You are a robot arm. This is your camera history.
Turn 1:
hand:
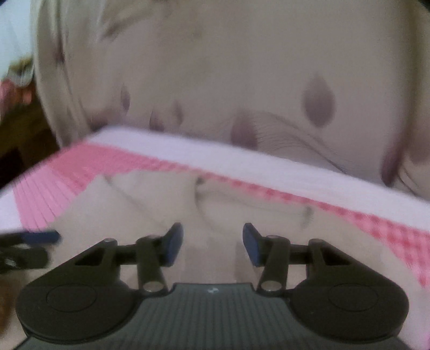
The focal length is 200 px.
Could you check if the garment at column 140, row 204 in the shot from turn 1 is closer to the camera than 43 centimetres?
yes
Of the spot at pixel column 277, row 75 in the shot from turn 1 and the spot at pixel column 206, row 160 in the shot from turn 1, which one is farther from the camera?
the spot at pixel column 206, row 160 in the shot from turn 1
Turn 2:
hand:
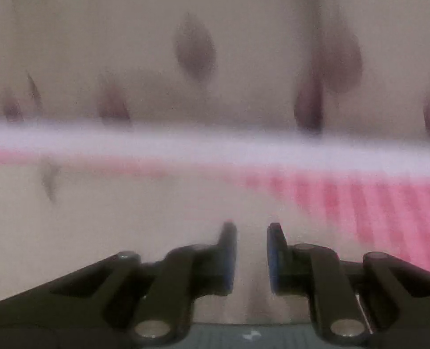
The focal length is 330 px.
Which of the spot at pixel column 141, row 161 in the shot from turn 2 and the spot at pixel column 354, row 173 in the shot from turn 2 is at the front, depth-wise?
the spot at pixel column 354, row 173 in the shot from turn 2
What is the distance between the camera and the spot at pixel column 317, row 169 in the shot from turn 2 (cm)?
33.0 centimetres
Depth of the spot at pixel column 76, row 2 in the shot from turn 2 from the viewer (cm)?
38.6 centimetres
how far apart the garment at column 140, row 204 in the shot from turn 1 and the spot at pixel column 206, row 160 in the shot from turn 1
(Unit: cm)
15.4 centimetres
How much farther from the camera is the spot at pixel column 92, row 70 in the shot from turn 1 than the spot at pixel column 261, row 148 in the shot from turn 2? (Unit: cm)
8.4 centimetres
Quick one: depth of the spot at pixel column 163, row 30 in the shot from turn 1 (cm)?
32.5 centimetres
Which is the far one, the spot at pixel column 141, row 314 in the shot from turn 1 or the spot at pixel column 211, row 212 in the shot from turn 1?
the spot at pixel column 211, row 212 in the shot from turn 1
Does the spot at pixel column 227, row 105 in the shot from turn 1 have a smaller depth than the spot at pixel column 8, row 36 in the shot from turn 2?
yes
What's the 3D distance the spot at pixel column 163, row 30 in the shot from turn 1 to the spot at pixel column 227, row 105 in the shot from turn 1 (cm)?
22.5 centimetres
